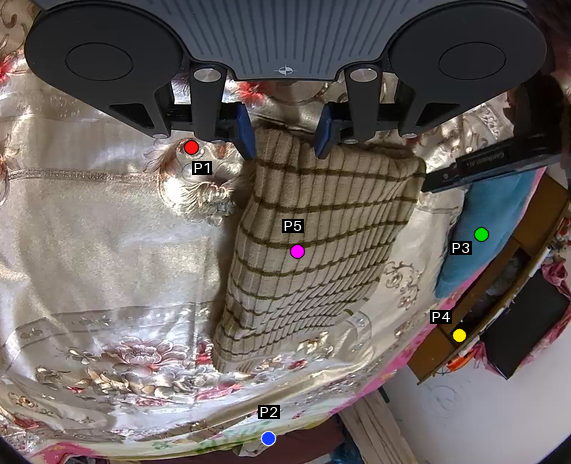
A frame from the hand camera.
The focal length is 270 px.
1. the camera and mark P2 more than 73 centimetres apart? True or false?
True
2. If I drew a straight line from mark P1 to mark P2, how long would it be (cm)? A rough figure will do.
195
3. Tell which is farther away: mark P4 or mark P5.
mark P4
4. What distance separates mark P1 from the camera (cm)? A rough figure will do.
17
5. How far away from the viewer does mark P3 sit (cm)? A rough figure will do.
41
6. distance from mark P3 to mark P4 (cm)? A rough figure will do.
115
